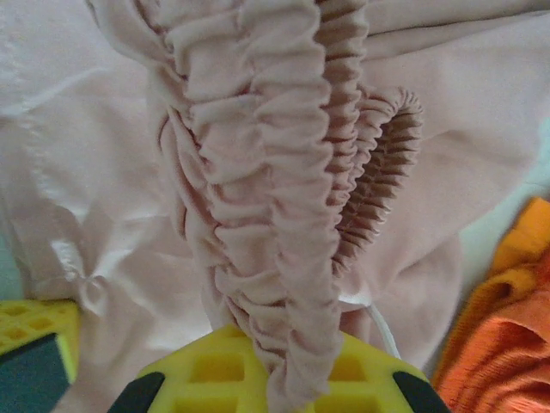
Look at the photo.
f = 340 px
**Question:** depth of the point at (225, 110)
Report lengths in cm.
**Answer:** 6.5 cm

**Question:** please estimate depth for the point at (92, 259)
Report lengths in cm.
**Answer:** 19.6 cm

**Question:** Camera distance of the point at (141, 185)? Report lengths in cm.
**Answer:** 19.1 cm

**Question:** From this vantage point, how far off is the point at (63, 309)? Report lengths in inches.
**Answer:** 7.3 in

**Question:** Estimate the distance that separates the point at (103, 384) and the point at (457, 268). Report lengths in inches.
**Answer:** 11.0 in

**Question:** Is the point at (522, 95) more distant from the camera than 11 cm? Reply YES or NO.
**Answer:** YES

